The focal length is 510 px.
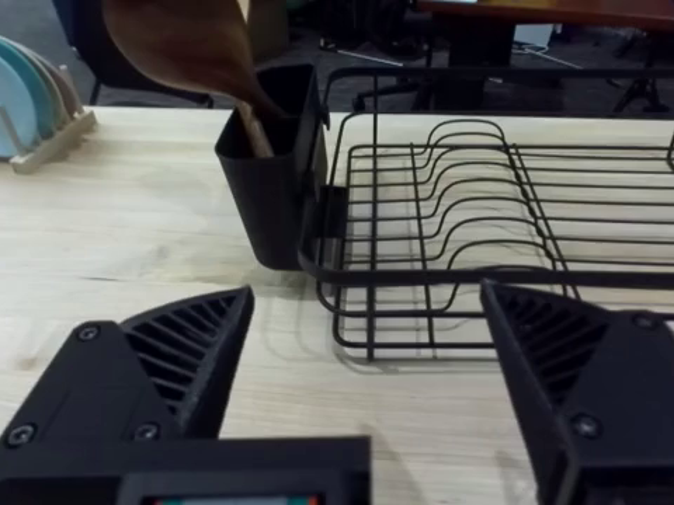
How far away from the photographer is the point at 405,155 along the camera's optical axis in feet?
1.827

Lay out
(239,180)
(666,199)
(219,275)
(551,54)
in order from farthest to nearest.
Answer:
(551,54), (666,199), (219,275), (239,180)

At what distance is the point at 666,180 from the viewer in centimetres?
50.7

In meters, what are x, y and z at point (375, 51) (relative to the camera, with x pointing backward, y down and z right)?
(-3.173, -1.257, 0.241)

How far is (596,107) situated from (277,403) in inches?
103.61

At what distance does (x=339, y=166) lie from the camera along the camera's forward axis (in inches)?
21.57

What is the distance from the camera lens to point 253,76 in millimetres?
335

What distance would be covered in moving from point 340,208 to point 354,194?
0.073 m

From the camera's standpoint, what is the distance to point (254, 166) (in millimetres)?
315

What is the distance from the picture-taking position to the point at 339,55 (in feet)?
10.220

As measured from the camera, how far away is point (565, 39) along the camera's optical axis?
302.1 cm

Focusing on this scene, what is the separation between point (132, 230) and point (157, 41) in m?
0.239

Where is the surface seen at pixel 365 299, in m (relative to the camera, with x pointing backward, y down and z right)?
(-0.397, 0.036, 0.022)

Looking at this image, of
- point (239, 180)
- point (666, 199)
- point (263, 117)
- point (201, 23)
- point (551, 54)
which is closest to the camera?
point (201, 23)

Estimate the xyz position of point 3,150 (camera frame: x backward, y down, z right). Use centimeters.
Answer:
(-56.1, -10.9, -35.5)

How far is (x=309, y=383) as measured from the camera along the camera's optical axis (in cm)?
34.1

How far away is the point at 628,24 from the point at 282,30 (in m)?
2.264

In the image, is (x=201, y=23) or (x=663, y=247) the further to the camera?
(x=663, y=247)

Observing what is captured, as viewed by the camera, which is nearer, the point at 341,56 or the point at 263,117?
the point at 263,117

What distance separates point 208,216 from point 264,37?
2.845m

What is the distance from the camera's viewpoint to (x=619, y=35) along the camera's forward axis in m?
3.037

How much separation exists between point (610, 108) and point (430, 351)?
2557 millimetres

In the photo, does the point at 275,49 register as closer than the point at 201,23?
No
